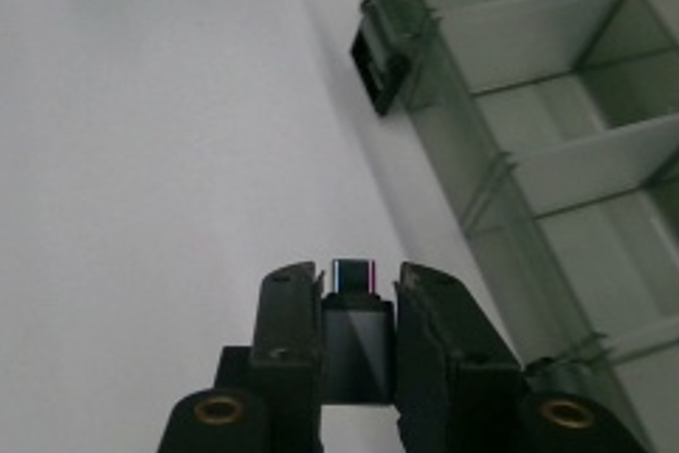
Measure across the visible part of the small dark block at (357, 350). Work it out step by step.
Real size ≈ 2.1 cm
Opposite edges: (357, 260), (357, 403)
Size in the image = 403 - 260 = 143 px
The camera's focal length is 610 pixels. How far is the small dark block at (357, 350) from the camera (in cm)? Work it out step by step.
Distance from the camera = focal length × real size / size in the image = 610 × 2.1 / 143 = 9.0 cm
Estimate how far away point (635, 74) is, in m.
0.186
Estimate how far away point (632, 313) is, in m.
0.179
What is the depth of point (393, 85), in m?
0.187
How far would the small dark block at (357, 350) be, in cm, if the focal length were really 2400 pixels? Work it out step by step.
Distance from the camera = focal length × real size / size in the image = 2400 × 2.1 / 143 = 35.2 cm
